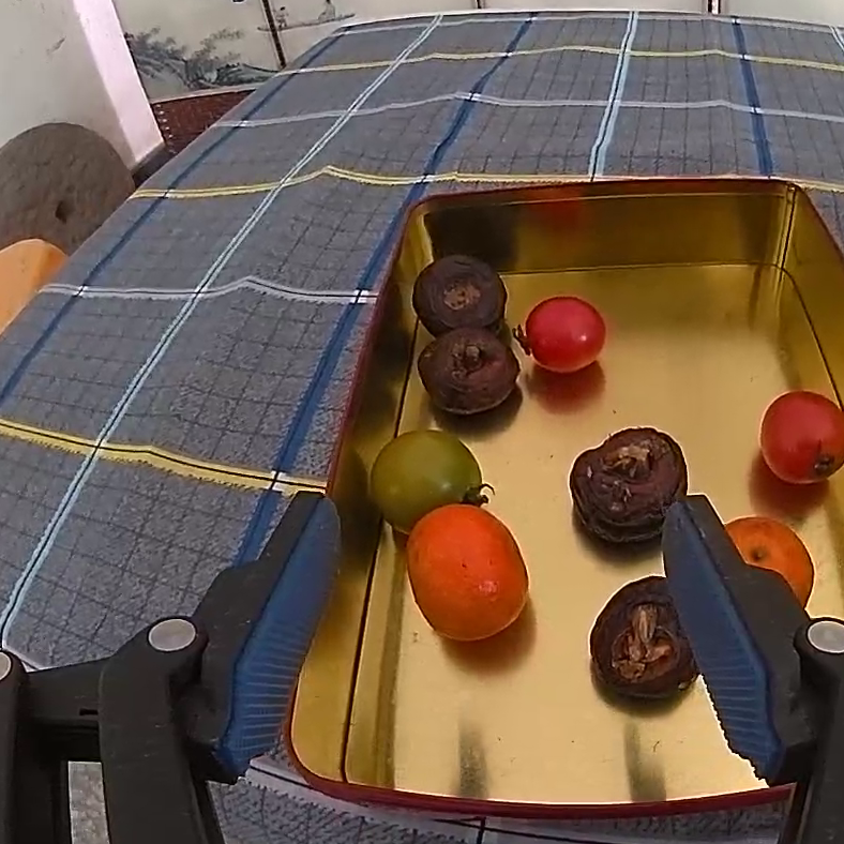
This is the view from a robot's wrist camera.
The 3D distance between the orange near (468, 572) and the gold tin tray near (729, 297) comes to 182 millimeters.
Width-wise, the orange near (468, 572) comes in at 33 millimeters.
